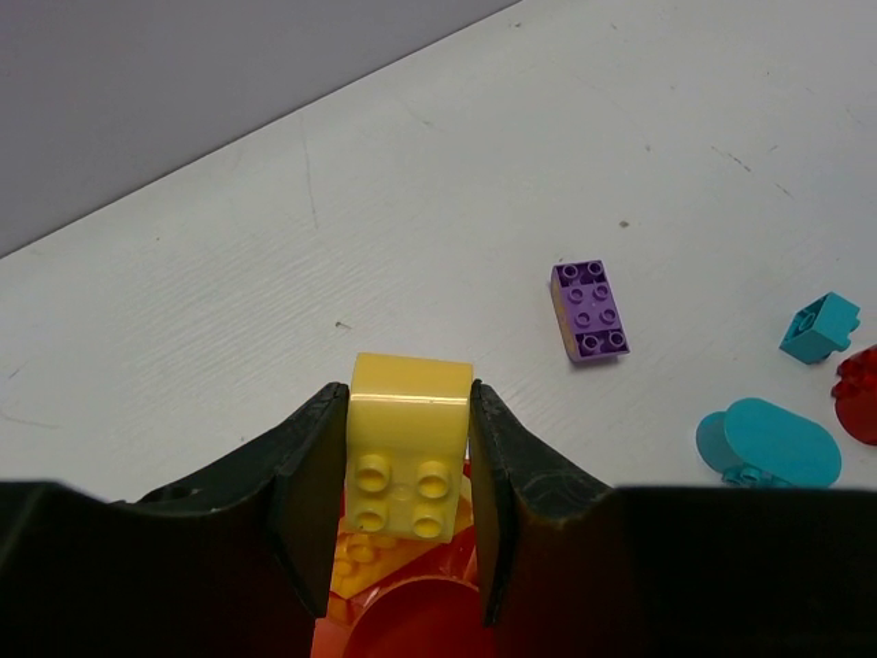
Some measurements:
### How much is the distance from the purple brick at <585, 309> to the small teal brick at <820, 329>? A rough figure will do.
5 inches.

